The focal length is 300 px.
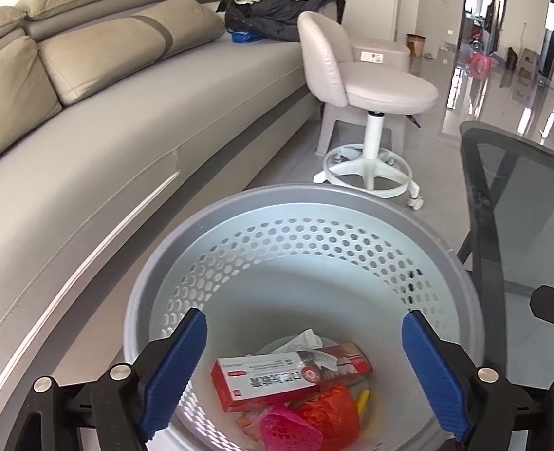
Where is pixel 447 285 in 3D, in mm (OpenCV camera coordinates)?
(134, 47, 205)

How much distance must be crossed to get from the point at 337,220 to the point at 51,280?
1.152 feet

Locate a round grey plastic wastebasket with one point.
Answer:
[305,220]

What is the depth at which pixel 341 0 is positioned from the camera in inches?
38.10

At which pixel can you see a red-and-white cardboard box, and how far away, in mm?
[265, 378], 286 mm

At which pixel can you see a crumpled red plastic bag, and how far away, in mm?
(329, 412), 273 mm

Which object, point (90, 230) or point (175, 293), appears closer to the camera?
point (175, 293)

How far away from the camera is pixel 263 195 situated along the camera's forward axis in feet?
0.926

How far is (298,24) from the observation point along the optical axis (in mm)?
588

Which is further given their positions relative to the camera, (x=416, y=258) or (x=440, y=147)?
(x=440, y=147)

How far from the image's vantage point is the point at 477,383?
0.058 meters

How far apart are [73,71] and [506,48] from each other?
5973 millimetres

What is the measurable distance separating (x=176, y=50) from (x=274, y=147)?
0.557 meters

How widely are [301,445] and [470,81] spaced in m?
3.650

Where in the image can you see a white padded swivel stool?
[366, 98]

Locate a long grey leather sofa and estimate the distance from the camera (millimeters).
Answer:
(61, 161), 364 millimeters

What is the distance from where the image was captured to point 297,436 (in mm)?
252

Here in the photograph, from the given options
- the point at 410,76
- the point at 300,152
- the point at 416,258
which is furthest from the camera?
the point at 300,152

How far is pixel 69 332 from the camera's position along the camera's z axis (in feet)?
1.176

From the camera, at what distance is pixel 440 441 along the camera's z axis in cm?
11.6

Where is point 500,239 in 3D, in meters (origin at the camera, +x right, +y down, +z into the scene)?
(0.247, 0.014, 0.265)

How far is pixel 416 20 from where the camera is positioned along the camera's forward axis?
9.083 feet
